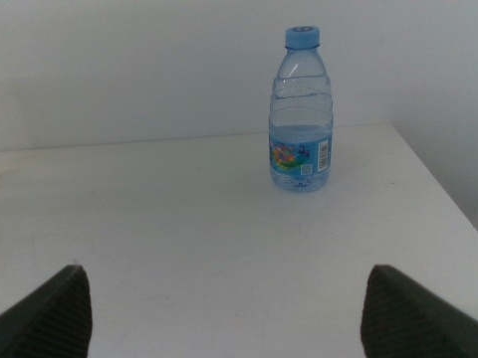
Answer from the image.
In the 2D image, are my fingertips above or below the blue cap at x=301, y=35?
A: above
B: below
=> B
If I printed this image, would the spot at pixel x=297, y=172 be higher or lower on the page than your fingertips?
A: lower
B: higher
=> B
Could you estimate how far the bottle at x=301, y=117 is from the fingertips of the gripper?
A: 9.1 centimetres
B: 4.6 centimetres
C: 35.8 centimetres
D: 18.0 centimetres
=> C
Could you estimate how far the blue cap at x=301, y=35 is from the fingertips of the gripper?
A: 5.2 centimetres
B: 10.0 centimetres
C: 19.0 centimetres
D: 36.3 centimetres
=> D
